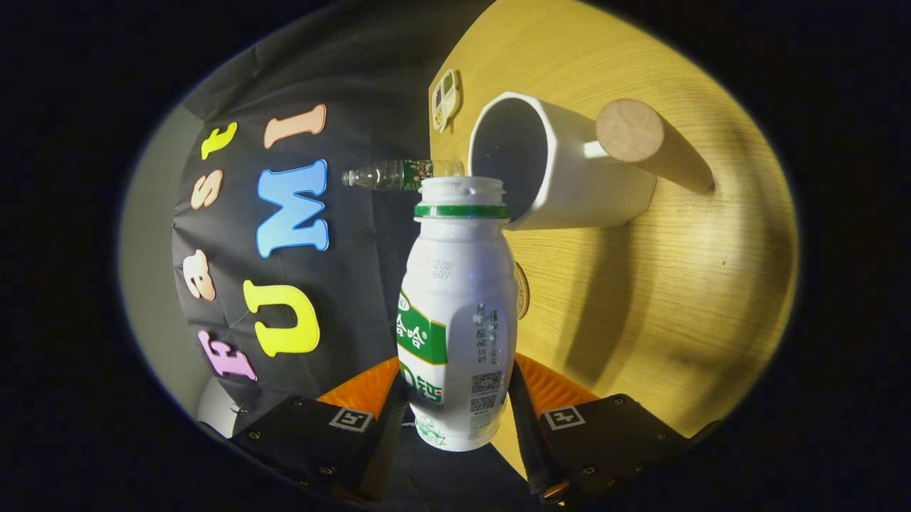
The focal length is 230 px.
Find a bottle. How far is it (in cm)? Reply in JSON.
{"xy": [457, 318], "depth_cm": 8.0}
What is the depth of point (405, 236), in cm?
71.8
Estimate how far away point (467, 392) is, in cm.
8.7
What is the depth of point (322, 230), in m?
0.63
